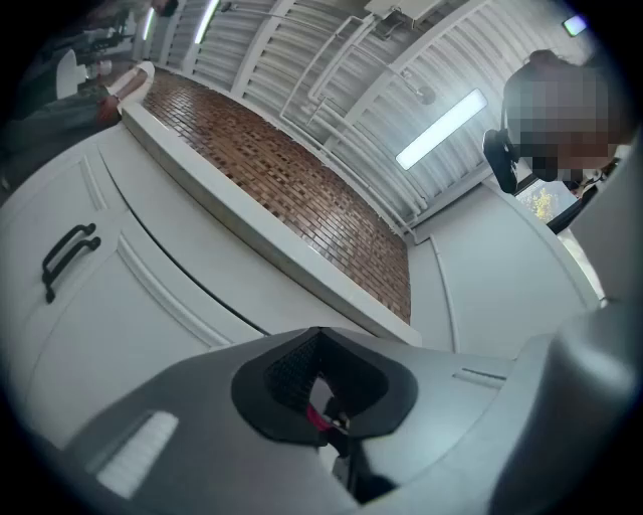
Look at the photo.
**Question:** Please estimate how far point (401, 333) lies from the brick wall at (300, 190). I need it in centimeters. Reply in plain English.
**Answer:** About 118.4 centimeters.

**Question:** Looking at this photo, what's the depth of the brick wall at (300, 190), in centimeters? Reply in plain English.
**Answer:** Estimated at 117.6 centimeters.

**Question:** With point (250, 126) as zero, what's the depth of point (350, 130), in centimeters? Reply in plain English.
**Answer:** 30.3 centimeters farther.

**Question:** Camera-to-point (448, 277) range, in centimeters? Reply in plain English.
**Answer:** Approximately 122.9 centimeters.

